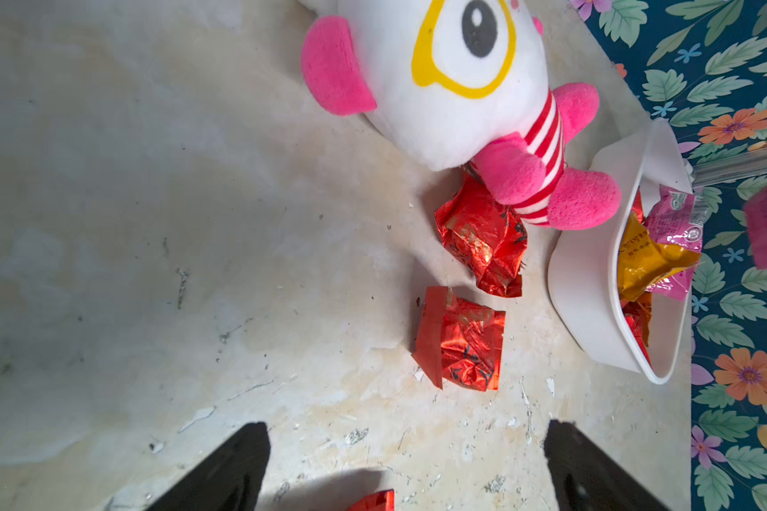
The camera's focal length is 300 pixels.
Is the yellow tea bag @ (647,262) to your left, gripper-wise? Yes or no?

no

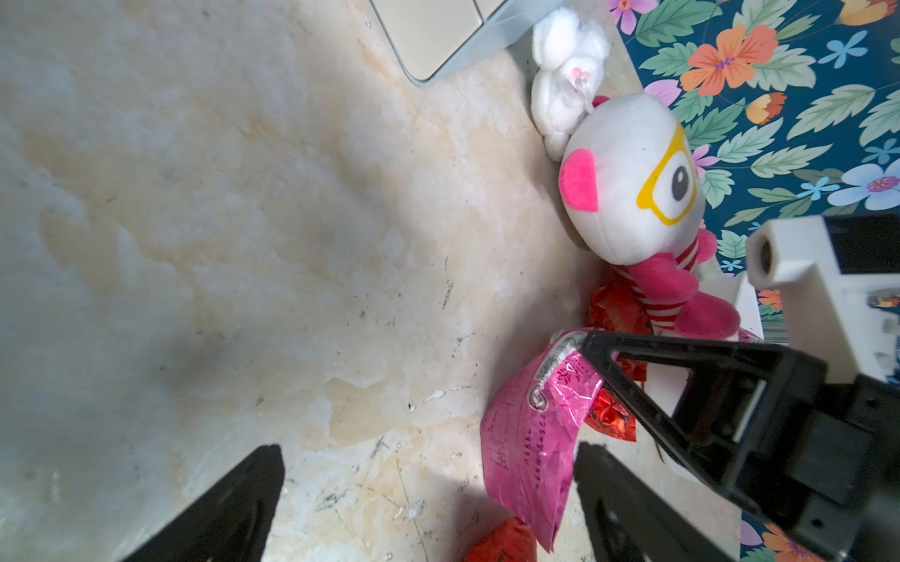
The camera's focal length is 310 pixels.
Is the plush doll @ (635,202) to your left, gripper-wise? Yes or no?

no

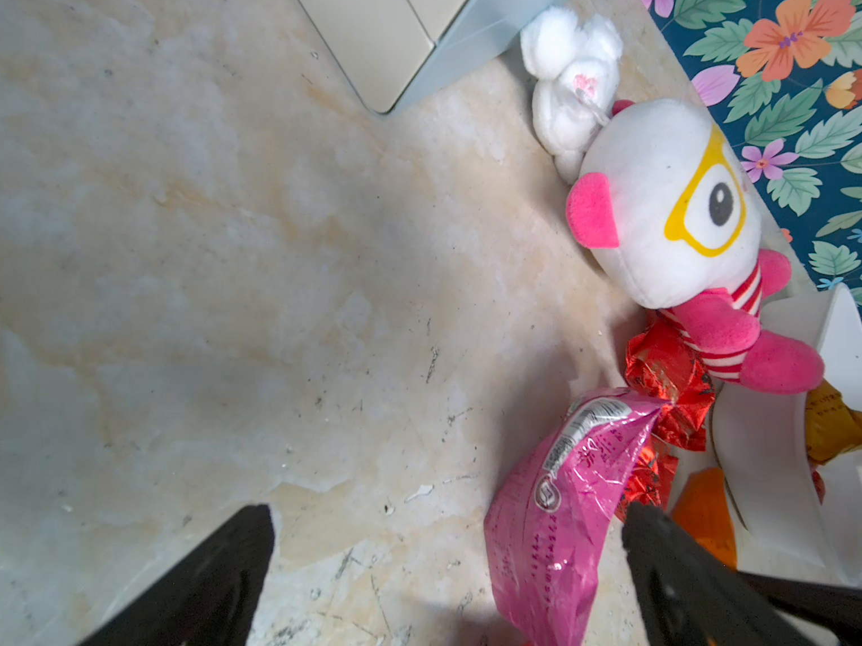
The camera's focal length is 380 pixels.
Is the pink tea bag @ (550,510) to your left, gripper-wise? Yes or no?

no

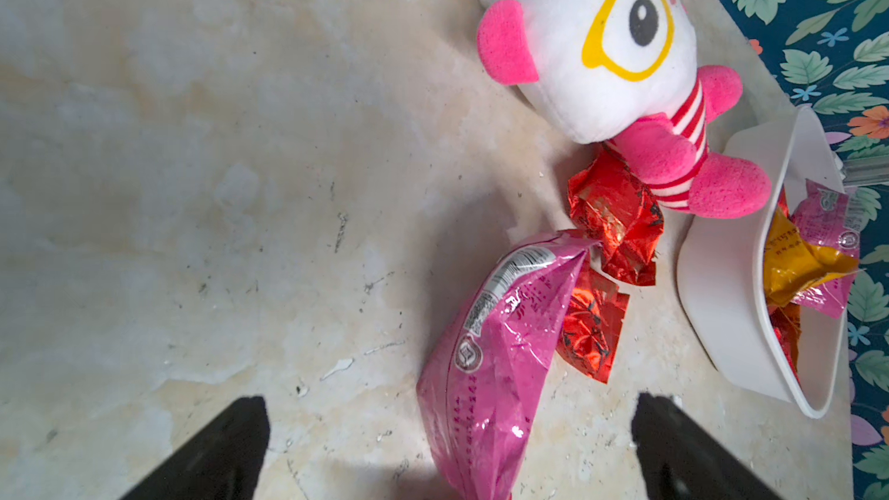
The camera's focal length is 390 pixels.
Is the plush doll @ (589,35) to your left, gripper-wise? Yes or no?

no

